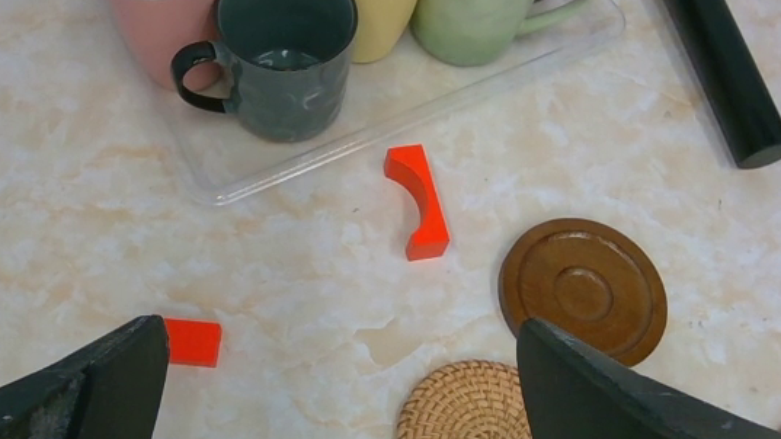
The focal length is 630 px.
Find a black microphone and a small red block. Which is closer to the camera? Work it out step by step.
Black microphone: at (720, 42), depth ≈ 47.8 cm
Small red block: at (189, 342), depth ≈ 38.0 cm
Depths: 38.0 < 47.8
Closer: small red block
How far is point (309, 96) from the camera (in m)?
0.408
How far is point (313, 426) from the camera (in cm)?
37.6
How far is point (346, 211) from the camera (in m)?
0.437
